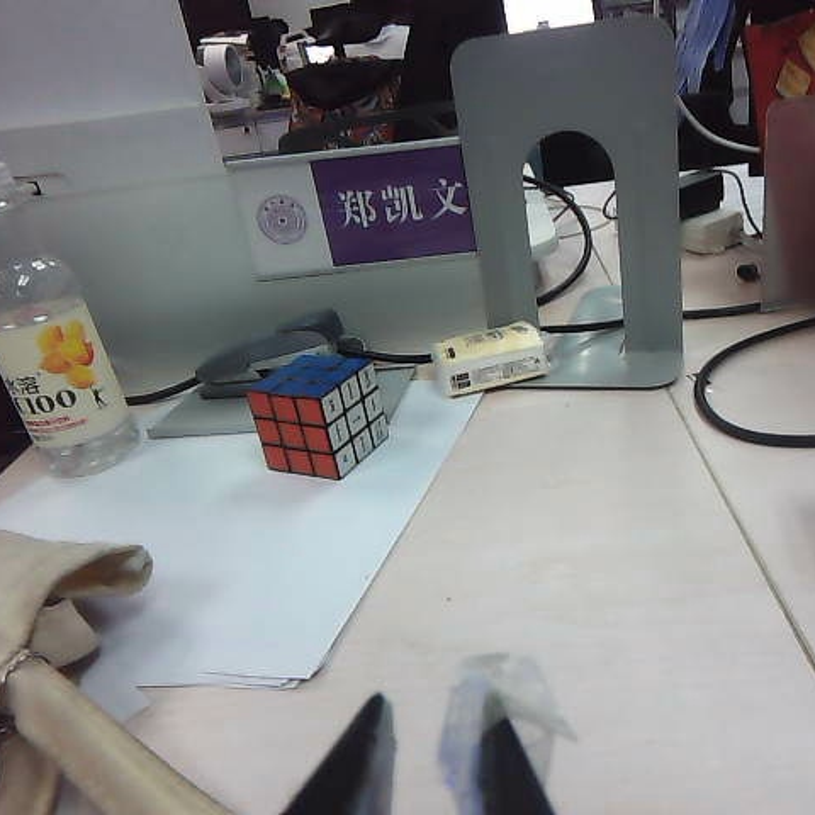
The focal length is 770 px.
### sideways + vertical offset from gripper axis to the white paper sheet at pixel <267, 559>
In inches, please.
4.8 inches to the left, 8.0 inches down

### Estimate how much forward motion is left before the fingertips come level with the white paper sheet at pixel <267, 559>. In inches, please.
approximately 9.6 inches

